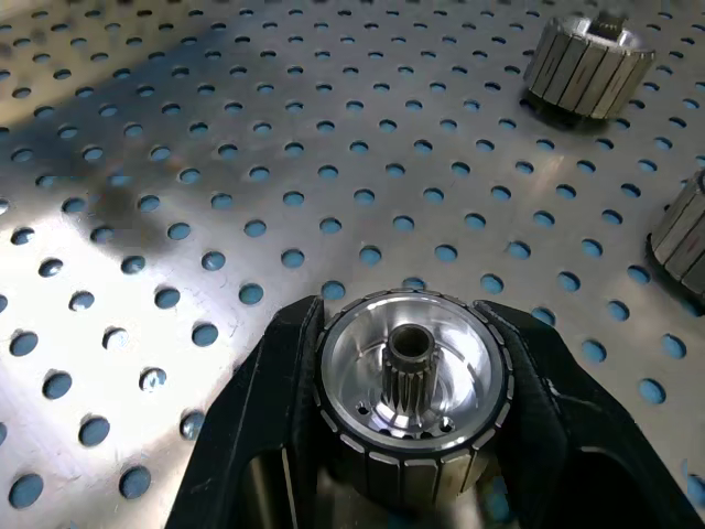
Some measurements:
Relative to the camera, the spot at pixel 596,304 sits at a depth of 11.6 centimetres.
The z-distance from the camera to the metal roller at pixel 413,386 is 7.3 centimetres.
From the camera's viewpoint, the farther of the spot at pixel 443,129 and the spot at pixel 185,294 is the spot at pixel 443,129.
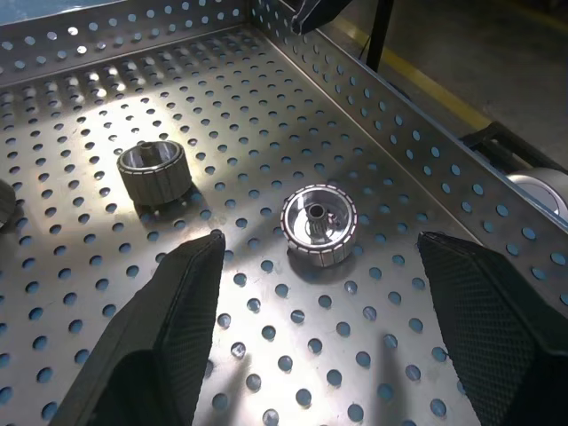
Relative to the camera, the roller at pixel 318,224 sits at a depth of 16.1 centimetres.
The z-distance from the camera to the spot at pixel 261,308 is 15.8 centimetres.
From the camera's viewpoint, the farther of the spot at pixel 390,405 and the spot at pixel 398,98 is the spot at pixel 398,98.
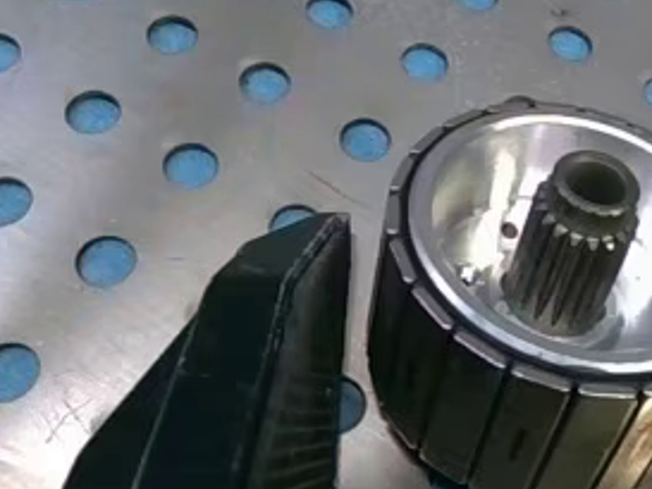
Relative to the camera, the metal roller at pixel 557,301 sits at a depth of 8.9 centimetres.
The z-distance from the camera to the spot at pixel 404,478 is 10.2 centimetres.
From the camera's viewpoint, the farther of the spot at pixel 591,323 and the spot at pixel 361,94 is the spot at pixel 361,94.
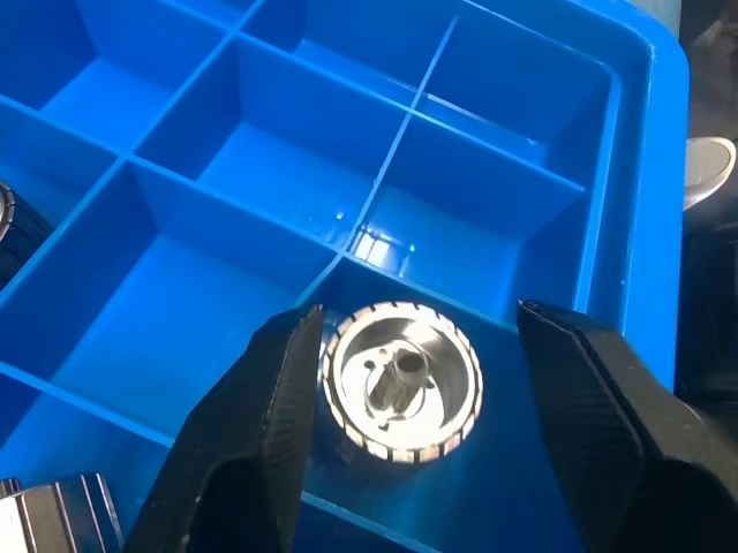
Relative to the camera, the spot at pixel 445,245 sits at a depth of 15.8 centimetres.
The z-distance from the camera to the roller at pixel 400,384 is 9.6 centimetres.
